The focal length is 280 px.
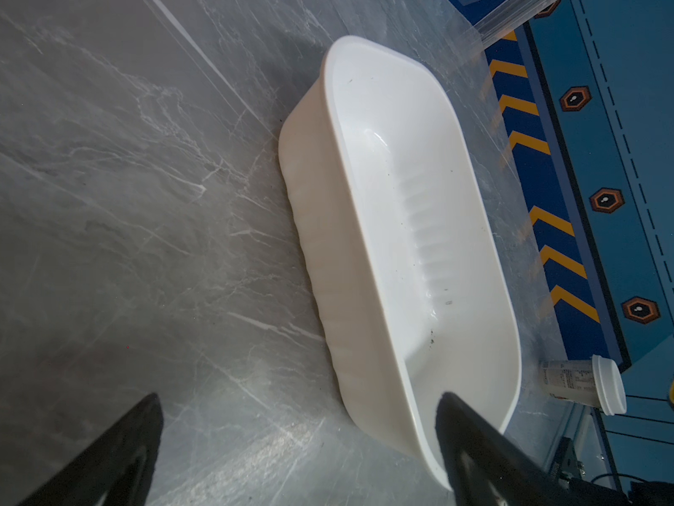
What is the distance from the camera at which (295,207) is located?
18.2 centimetres

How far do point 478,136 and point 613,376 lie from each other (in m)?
0.373

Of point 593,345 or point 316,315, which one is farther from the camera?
point 593,345

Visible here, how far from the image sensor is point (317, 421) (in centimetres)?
17.8

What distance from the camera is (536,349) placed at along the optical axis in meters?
0.497

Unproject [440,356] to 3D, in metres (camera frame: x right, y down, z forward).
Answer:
(0.094, 0.090, 0.279)

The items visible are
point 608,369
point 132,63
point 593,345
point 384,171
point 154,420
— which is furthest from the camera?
point 593,345

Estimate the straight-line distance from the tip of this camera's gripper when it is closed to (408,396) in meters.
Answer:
0.065

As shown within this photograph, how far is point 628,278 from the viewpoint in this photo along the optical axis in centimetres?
60.9

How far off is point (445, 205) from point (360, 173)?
83 mm

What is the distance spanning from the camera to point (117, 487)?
0.069 metres

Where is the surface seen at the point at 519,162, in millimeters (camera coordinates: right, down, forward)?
(413, -194, 701)

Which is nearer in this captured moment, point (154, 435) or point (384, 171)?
point (154, 435)

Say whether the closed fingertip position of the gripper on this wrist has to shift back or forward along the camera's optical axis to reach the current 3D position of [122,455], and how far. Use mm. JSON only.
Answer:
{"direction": "back", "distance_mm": 28}

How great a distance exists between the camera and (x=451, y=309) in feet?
0.926

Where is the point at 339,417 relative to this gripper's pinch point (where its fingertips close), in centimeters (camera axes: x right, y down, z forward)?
(1.2, 5.2, 9.6)

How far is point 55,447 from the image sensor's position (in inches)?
3.72

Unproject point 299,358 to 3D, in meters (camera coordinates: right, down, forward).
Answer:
(-0.025, 0.062, 0.177)

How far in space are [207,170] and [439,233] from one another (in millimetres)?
211

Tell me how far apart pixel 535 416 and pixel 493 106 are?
528 millimetres

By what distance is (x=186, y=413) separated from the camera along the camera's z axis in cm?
12.7

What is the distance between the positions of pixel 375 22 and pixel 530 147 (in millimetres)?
525

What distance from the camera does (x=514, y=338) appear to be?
251 mm

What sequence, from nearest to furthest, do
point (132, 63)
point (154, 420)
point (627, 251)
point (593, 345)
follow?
1. point (154, 420)
2. point (132, 63)
3. point (627, 251)
4. point (593, 345)

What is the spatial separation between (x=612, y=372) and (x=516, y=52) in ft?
2.070

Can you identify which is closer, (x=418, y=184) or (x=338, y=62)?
(x=338, y=62)

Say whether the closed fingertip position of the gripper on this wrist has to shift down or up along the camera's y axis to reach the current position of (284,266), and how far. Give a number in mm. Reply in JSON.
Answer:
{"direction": "up", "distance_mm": 42}
